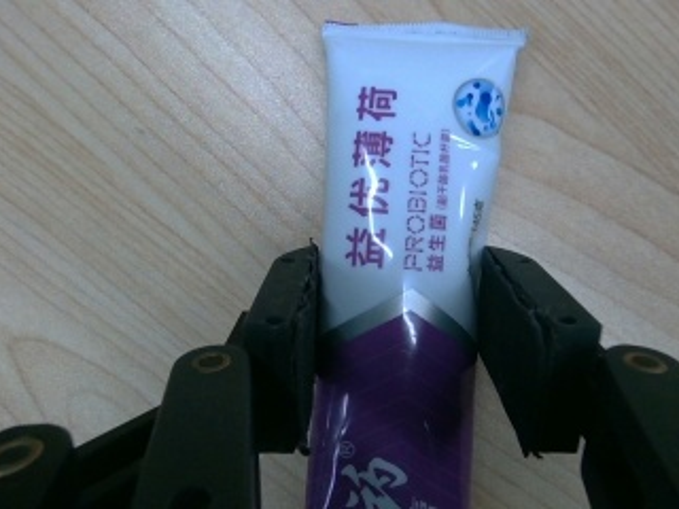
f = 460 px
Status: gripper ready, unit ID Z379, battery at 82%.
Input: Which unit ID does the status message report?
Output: Z379
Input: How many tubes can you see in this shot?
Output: There is one tube.
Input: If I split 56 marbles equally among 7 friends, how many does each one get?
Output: Each friend gets 8 marbles.
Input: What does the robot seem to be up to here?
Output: It seems to be gripping a tube between its two black jaws.
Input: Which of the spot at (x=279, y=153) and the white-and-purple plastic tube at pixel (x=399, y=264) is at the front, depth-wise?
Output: The white-and-purple plastic tube at pixel (x=399, y=264).
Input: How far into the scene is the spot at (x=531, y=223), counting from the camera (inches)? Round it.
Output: 4 in.
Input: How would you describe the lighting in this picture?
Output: Rather dim, with some shiny glare.
